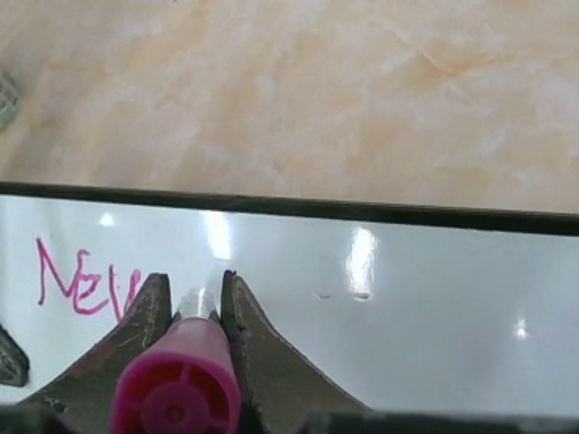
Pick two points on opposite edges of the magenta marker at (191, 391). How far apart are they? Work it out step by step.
Physical span: about 1.4 cm
Edges: (117, 393), (239, 390)
Span in the image = sqrt((239 - 117)^2 + (393 - 390)^2) = 122 px
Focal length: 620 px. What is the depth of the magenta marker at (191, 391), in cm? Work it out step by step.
Depth = focal length * physical span / span in the image = 620 * 1.4 / 122 = 7.1 cm
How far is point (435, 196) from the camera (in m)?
0.34
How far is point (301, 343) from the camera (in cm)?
21.5
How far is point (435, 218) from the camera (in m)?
0.18
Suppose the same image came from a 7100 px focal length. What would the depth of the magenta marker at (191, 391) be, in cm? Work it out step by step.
Depth = focal length * physical span / span in the image = 7100 * 1.4 / 122 = 81.5 cm
